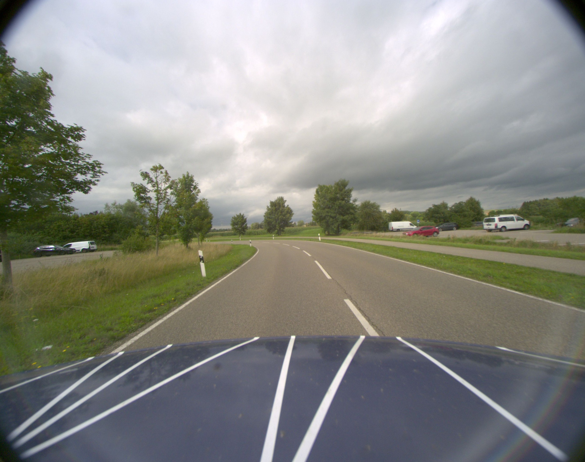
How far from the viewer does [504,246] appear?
13812 millimetres

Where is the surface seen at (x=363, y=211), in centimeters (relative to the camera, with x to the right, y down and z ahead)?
(1699, -530, 4977)

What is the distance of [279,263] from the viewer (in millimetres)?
10987

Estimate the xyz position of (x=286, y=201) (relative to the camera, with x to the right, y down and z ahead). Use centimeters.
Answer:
(-210, -900, 5813)

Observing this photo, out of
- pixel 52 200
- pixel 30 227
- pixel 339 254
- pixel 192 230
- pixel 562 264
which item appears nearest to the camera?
pixel 30 227

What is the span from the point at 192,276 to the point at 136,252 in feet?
45.7

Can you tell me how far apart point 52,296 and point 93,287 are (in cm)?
115

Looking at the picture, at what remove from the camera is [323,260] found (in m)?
10.7

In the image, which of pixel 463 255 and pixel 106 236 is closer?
pixel 463 255

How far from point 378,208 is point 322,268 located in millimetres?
46383

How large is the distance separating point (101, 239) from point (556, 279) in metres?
56.0

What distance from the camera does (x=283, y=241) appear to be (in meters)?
33.4

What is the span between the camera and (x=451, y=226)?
119 ft

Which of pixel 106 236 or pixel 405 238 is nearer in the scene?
pixel 405 238

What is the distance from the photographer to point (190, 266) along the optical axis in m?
11.9

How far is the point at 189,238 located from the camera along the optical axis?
19.7 metres

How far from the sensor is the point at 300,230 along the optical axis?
63.1 m

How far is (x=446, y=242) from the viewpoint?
18412mm

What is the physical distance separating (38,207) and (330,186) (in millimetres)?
40454

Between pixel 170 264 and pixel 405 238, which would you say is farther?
pixel 405 238

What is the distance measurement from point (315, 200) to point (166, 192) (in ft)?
108

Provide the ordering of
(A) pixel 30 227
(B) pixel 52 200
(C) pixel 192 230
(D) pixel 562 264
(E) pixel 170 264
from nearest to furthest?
1. (A) pixel 30 227
2. (B) pixel 52 200
3. (D) pixel 562 264
4. (E) pixel 170 264
5. (C) pixel 192 230

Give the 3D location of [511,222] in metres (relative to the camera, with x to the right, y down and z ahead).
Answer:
(27.43, -1.35, 25.84)
